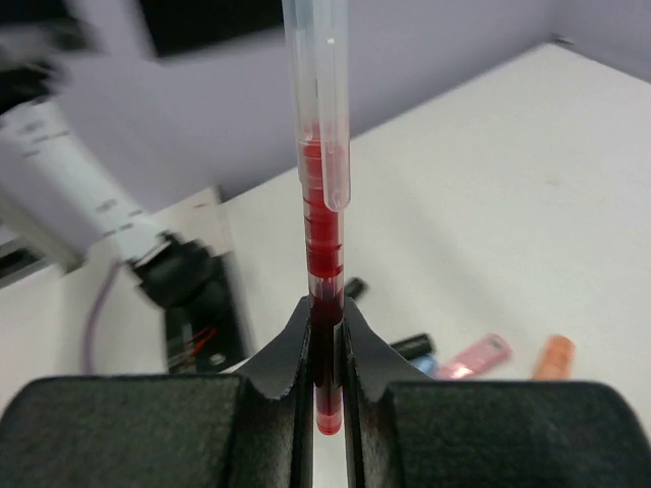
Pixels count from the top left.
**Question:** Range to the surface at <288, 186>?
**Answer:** About 0.697 meters.

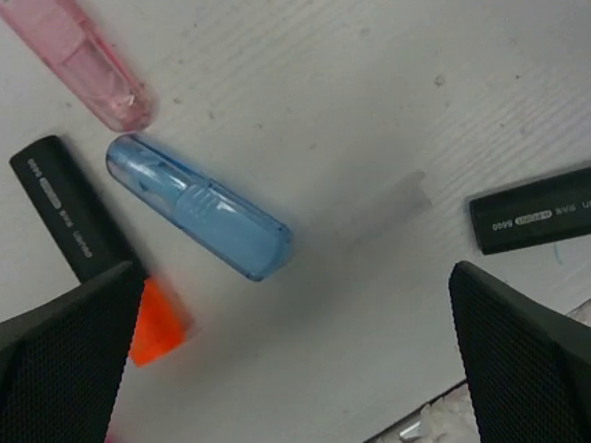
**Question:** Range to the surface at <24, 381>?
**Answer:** About 0.092 meters.

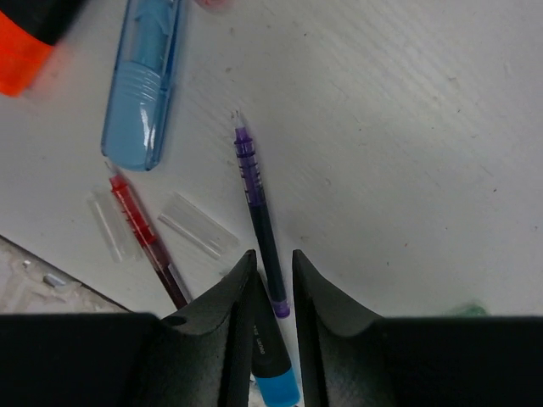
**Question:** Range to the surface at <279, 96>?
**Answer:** About 0.153 meters.

